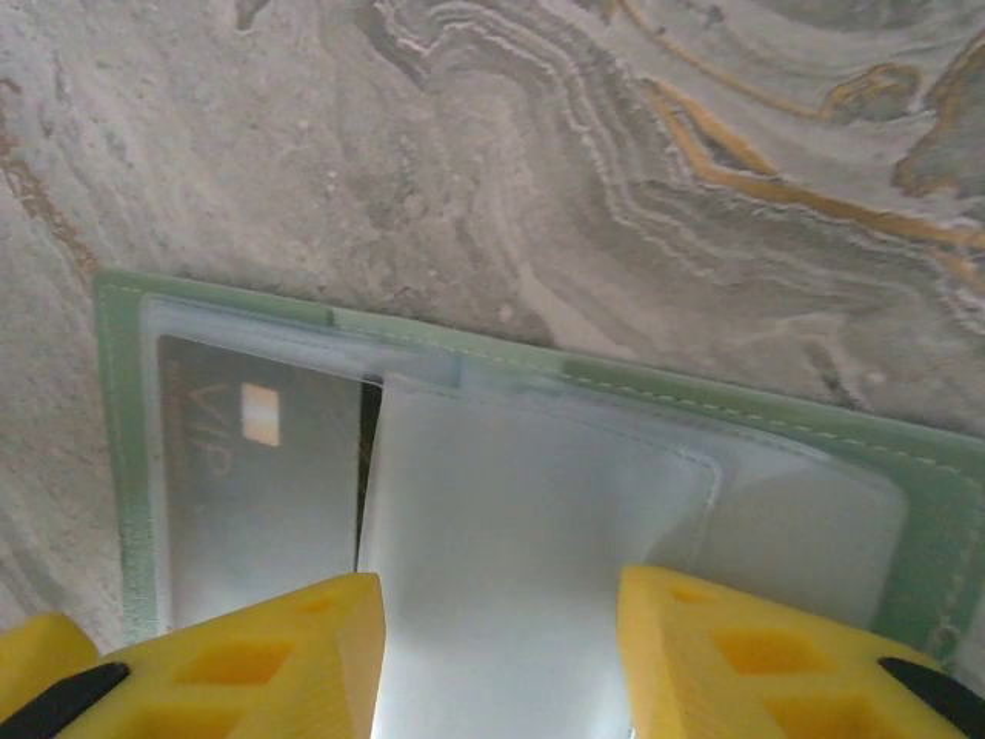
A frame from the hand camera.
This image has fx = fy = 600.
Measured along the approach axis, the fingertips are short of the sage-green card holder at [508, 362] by 20 millimeters.
